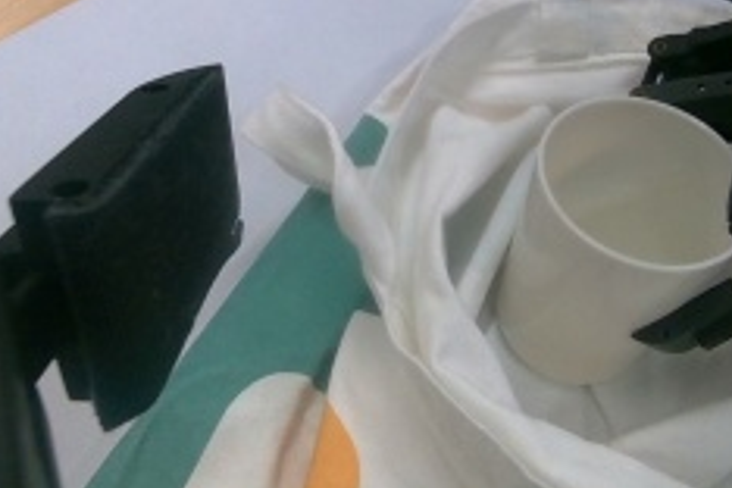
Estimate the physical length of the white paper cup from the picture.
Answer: 11.3 centimetres
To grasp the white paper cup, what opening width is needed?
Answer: 6.7 centimetres
